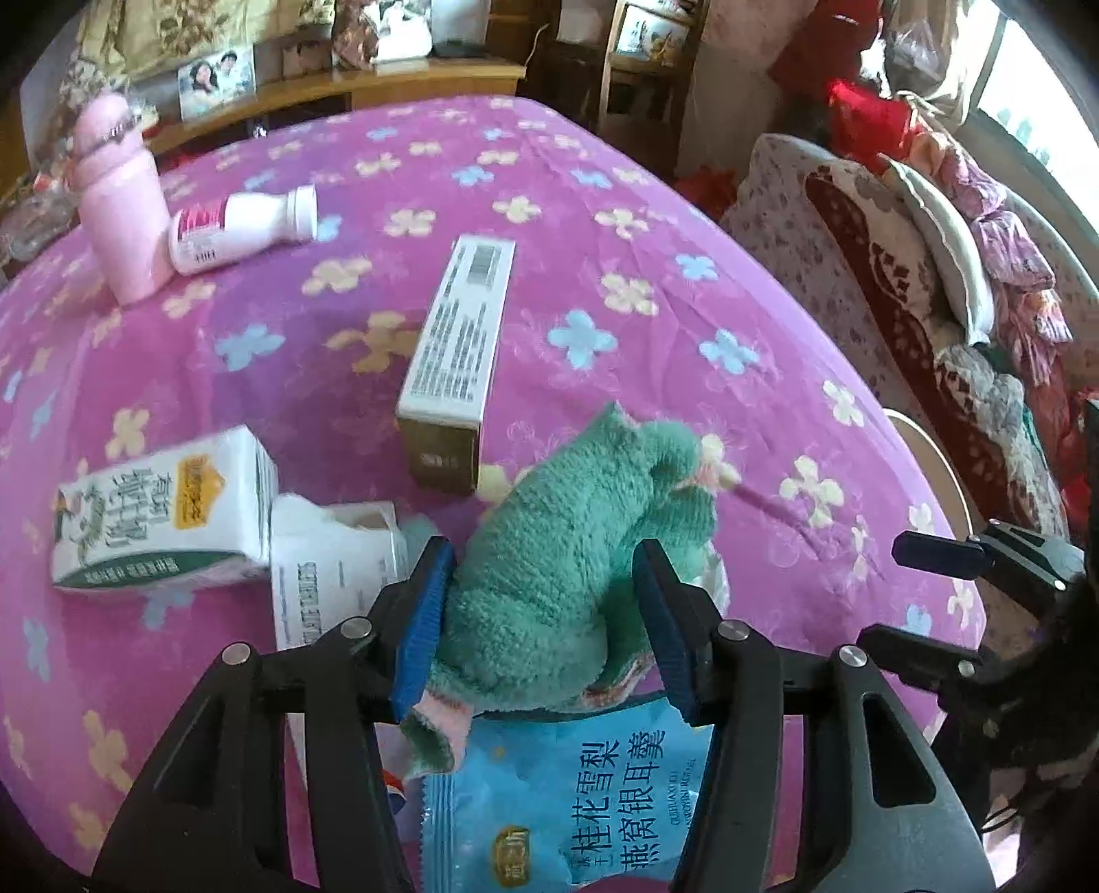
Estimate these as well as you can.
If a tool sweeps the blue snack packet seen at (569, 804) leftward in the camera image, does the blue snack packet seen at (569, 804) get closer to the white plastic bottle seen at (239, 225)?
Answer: Yes
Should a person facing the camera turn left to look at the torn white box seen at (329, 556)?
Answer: No
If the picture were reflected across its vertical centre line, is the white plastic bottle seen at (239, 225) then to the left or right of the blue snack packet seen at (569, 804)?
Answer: Right
